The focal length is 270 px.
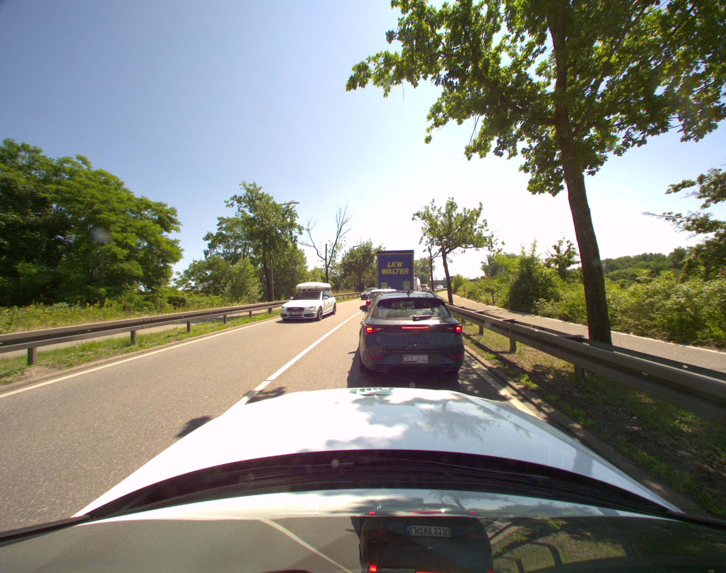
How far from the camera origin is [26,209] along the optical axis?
16821 mm

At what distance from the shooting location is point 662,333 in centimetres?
623

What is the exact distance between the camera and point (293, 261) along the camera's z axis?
99.1ft

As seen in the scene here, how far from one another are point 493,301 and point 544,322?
7.97 meters

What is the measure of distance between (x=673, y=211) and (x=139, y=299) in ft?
96.2

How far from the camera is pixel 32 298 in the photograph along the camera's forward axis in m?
16.6

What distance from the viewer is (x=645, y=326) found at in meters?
6.74

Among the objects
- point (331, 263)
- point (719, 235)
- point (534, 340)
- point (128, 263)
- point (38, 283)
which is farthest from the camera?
point (331, 263)

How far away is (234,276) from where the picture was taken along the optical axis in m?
26.1

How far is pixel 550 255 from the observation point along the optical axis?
737 inches

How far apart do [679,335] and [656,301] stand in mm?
927

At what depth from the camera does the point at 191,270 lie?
1134 inches

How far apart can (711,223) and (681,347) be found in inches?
367

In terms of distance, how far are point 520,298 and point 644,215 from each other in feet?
19.5

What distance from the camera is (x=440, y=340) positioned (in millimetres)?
3924

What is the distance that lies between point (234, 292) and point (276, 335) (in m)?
19.6

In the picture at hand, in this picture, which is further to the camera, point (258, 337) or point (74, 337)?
point (258, 337)

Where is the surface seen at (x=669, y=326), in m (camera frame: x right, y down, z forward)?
(6.86, 0.92, 6.18)

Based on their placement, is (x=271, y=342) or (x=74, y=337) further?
(x=271, y=342)

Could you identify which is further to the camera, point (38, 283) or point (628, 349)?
point (38, 283)

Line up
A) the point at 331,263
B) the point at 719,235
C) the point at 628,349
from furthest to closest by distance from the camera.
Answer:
the point at 331,263 > the point at 719,235 > the point at 628,349

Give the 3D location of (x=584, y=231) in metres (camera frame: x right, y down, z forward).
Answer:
(3.43, -0.84, 4.30)

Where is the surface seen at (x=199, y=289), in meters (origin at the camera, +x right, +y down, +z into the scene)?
(-19.54, 0.54, 31.44)
